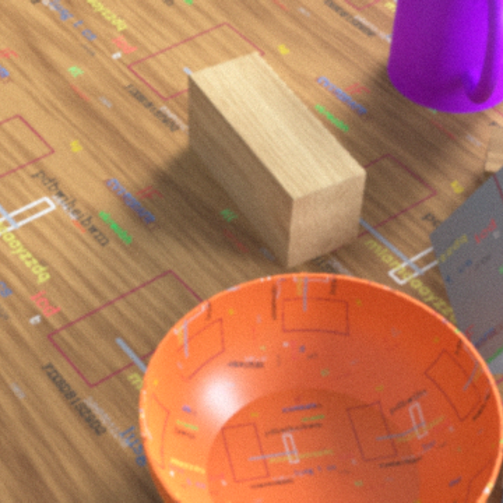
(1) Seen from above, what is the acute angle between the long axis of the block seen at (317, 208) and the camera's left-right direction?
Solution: ~60°.
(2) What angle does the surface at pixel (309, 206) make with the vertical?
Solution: ~0°.
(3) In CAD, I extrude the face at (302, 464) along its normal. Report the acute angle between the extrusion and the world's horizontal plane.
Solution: ~90°.
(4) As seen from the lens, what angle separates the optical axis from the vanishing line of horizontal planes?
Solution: ~46°.
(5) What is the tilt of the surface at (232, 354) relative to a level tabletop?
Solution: ~53°.
